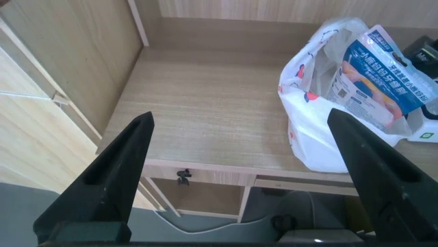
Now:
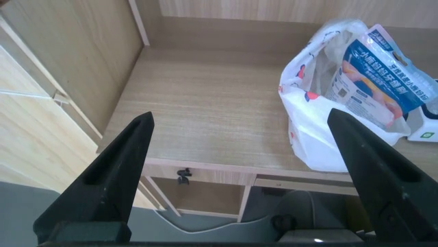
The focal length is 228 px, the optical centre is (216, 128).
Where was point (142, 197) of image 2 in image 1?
[142, 198]
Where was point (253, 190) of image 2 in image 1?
[253, 190]
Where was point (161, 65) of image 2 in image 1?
[161, 66]
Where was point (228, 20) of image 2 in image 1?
[227, 21]
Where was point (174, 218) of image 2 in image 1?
[174, 219]
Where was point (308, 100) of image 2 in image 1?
[307, 101]
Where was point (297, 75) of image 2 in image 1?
[296, 75]
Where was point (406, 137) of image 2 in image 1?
[406, 139]
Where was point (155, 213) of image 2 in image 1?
[155, 214]
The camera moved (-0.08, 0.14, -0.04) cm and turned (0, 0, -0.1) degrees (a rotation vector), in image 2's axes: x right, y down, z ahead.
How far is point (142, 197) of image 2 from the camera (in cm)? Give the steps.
In image 1: (142, 198)
Lens distortion: small
Without the rotation = (142, 198) rotated by (0, 0, 0.1) degrees = (142, 198)
Parallax in y = 198 − 197 = 1 px, too small to triangulate
Depth by eye ≈ 85.2 cm
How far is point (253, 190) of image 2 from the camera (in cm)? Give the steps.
In image 1: (253, 190)
Lens distortion: small
Without the rotation = (253, 190) rotated by (0, 0, 0.1) degrees = (253, 190)
Parallax in x = 253 − 253 = 0 px, too small to triangulate
Depth by eye ≈ 110.8 cm
